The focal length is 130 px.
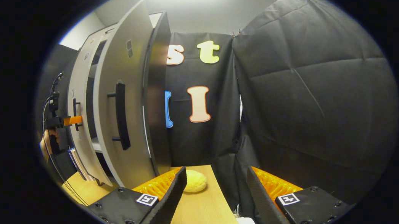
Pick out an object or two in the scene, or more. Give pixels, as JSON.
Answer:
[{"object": "light wooden tabletop", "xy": [200, 213]}]

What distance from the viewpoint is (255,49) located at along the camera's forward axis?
18.6 centimetres

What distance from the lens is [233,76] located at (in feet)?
0.899

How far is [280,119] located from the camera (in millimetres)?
150

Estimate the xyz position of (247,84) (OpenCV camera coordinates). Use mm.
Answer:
(93, -62, 224)

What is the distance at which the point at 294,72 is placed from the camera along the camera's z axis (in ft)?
0.376

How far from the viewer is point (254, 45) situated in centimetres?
18.6

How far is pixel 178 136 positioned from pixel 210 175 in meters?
0.120

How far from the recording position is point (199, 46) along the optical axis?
282 mm

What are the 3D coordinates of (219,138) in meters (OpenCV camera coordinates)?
(0.046, 0.070, 0.275)

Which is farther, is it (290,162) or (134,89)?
(290,162)

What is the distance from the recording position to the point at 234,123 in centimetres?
26.5

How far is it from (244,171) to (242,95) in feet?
0.613

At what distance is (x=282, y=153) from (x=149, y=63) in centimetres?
22.7

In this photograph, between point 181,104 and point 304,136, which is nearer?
point 304,136

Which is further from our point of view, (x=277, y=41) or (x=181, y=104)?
(x=181, y=104)

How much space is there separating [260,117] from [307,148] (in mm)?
104

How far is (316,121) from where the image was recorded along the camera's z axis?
0.301 ft
